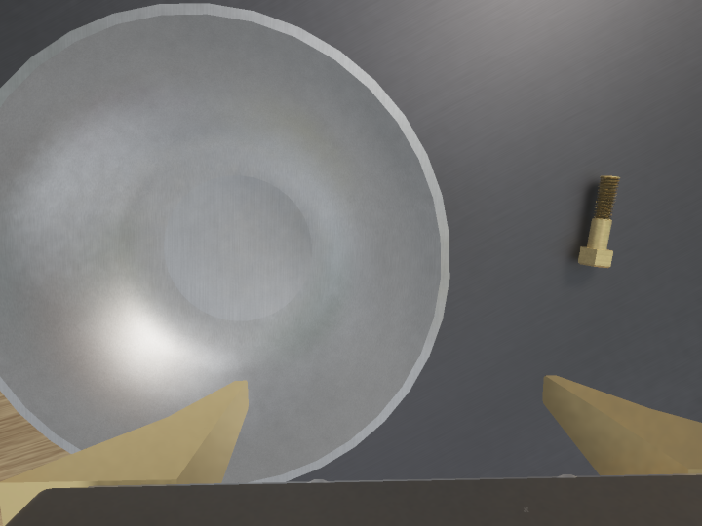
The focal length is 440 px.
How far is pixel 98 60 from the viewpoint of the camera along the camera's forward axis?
0.136m

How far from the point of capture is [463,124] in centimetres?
18.7

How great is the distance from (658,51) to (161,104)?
20.6 centimetres

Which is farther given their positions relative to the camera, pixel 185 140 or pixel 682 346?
pixel 682 346

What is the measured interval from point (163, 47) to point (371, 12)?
8.6 cm

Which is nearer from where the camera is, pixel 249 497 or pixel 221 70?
pixel 249 497

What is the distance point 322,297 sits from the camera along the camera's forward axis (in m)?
0.189

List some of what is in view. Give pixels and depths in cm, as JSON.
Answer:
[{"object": "bowl", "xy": [213, 236], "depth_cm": 18.5}, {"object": "bolt", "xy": [601, 226], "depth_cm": 18.7}]

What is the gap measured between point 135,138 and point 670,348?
0.830 feet

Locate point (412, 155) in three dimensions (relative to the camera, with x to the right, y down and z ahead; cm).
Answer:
(2.0, -3.4, 13.7)

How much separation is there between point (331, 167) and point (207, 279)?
72mm

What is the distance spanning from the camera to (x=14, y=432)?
0.648 feet

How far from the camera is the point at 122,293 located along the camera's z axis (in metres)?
0.179

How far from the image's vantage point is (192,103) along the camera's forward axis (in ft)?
0.530

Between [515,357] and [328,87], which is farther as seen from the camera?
[515,357]

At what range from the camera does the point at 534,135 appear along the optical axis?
0.621 ft

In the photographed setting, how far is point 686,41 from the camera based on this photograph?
0.612ft

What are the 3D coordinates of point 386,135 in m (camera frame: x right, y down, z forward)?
(0.012, -0.042, 0.144)
